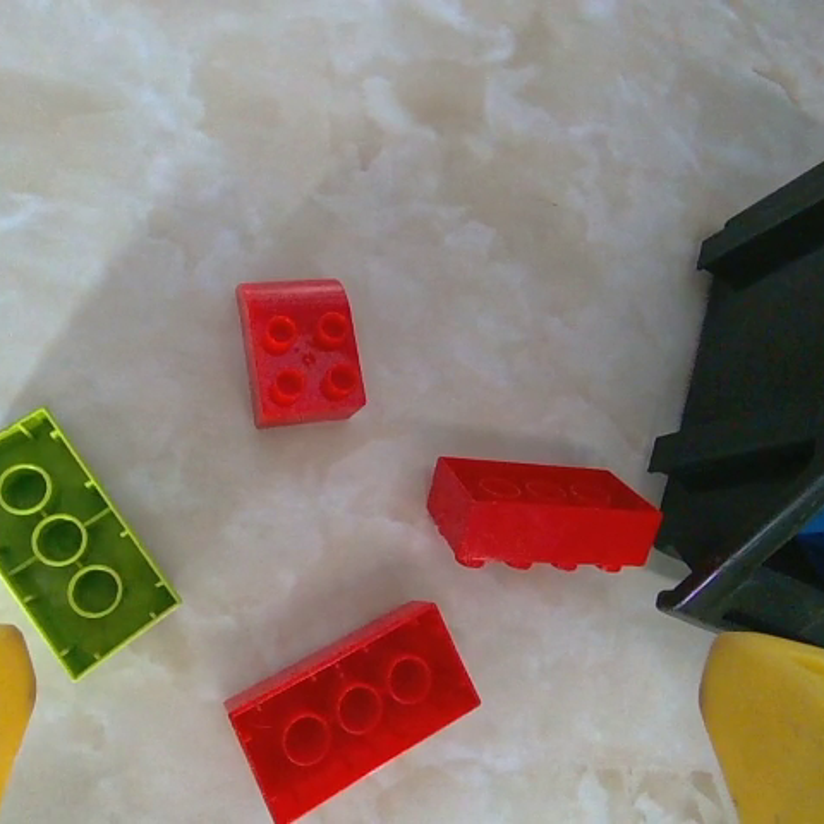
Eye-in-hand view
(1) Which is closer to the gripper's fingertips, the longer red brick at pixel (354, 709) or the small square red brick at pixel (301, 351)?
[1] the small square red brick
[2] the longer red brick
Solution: 2
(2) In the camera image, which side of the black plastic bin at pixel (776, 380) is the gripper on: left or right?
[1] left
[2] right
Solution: 1
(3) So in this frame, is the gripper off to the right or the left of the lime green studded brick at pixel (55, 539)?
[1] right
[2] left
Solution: 1
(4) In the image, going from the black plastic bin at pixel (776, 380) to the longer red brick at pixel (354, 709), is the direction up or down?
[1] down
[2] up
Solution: 1
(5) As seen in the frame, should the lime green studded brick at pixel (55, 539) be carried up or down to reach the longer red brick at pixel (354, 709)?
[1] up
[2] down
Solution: 2
